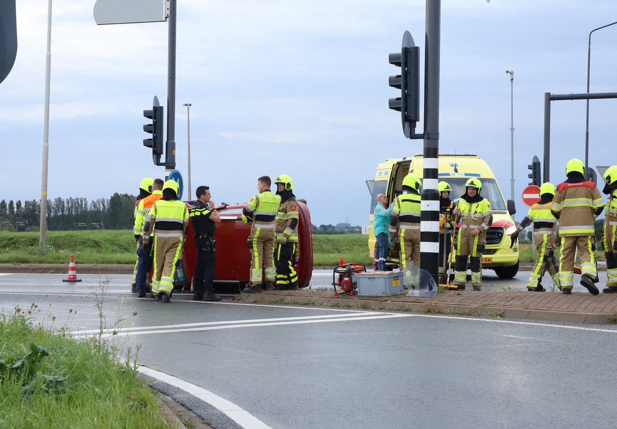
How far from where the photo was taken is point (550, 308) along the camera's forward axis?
36.7 feet

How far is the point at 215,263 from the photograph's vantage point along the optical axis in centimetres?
1455

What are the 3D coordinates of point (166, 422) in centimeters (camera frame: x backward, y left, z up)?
(-504, 80, -117)

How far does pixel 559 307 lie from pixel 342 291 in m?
3.82

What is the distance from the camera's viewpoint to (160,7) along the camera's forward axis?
1752 cm

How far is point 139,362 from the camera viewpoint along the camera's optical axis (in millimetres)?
8224

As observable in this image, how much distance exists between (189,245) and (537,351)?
808 cm

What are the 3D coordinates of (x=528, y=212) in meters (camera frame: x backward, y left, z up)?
(-15.12, -3.75, 0.03)

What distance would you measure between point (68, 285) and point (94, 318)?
7.03 meters

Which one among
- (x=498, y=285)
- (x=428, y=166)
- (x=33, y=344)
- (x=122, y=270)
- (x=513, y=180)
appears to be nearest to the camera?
(x=33, y=344)

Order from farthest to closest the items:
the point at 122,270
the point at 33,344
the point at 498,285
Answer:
the point at 122,270 → the point at 498,285 → the point at 33,344

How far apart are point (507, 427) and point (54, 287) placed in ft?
45.1

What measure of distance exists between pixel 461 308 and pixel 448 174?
8411 mm

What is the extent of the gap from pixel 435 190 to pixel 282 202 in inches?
106

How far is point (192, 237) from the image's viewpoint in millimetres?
15278

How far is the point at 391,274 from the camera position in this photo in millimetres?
13630

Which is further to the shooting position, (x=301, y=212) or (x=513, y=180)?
(x=513, y=180)

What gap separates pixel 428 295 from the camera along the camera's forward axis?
1314cm

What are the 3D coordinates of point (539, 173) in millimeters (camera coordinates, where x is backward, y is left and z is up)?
(-26241, -6817, 1210)

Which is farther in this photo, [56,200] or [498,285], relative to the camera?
[56,200]

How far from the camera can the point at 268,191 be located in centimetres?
1446

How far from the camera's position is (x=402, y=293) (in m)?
13.8

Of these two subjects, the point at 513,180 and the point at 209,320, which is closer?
the point at 209,320
